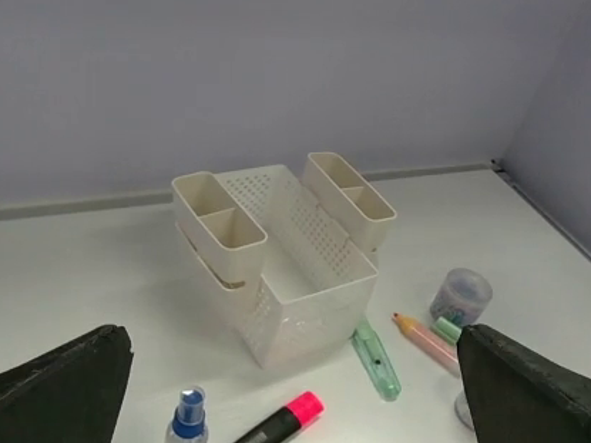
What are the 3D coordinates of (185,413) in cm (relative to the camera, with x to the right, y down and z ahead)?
(-7.5, 13.2, 37.4)

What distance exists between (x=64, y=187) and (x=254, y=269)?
33.3 cm

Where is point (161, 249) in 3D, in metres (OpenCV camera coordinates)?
(-0.158, 0.034, 0.664)

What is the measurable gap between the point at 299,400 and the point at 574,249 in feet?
1.85

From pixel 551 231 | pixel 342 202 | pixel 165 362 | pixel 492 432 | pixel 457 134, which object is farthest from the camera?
pixel 457 134

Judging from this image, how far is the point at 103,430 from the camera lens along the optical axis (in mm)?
131

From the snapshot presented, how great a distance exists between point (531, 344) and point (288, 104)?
1.464ft

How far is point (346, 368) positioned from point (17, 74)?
0.46 metres

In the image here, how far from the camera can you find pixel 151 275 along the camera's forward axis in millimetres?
628

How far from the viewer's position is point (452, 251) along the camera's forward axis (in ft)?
2.57

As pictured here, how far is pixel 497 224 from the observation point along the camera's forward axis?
0.86 meters

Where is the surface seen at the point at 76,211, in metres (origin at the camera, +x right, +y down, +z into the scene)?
(-0.269, -0.011, 0.695)

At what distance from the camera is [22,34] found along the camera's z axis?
1.912ft

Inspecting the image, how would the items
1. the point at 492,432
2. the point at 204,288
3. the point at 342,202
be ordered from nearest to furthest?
the point at 492,432, the point at 342,202, the point at 204,288

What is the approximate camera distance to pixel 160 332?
0.57 meters

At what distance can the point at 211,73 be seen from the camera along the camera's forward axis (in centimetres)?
69.9

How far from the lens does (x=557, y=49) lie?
3.064ft

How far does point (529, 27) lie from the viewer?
34.48 inches

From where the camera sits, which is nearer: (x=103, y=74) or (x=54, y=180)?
(x=103, y=74)

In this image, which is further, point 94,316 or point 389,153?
point 389,153

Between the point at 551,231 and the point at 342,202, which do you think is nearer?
the point at 342,202

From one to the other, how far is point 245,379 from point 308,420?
0.08m

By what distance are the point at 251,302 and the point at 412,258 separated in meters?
0.30
